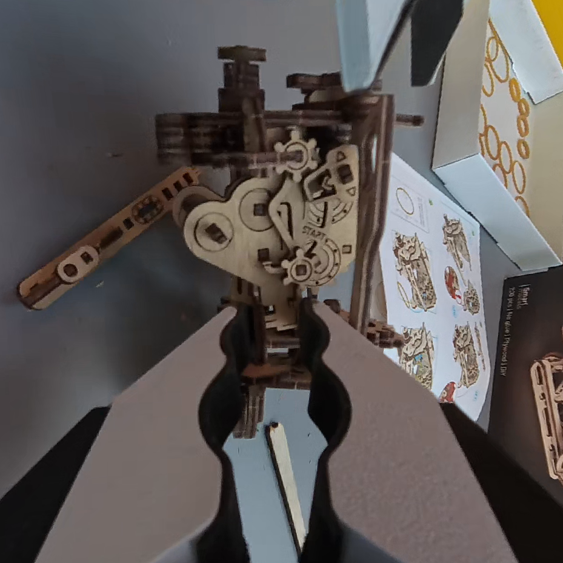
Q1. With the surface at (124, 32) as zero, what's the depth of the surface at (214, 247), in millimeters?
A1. -58 millimetres.

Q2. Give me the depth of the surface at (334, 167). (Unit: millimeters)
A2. That's 129 millimetres.

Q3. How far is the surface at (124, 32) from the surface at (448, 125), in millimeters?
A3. About 231 millimetres.

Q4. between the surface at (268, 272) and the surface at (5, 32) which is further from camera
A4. The surface at (5, 32), by depth.

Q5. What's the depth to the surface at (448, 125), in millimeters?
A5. Roughly 348 millimetres from the viewpoint.

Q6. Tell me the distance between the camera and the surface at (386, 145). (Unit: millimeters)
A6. I'd say 131 millimetres.

